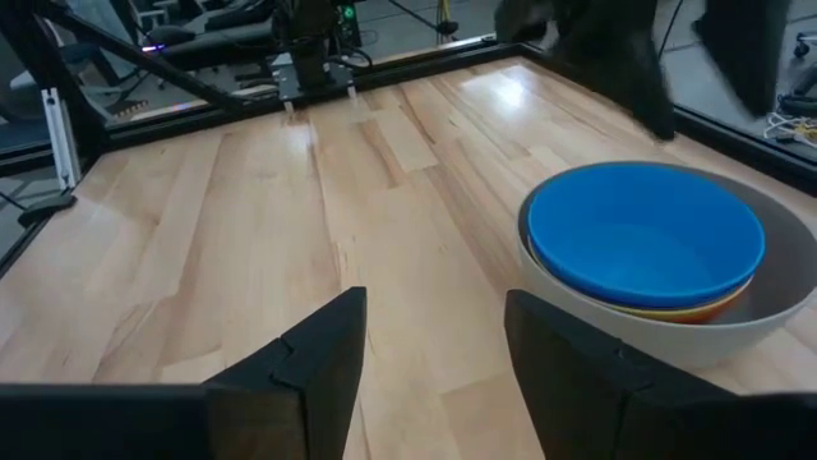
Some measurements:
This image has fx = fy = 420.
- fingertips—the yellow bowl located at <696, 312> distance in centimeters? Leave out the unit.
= 16.1
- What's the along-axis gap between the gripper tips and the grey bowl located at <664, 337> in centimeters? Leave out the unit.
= 7.4
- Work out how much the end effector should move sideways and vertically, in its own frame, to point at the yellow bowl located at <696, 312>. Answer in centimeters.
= right by 13.1 and down by 5.1
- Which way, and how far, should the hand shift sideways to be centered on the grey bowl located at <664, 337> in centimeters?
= right by 11.6
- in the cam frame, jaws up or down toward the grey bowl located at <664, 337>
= down
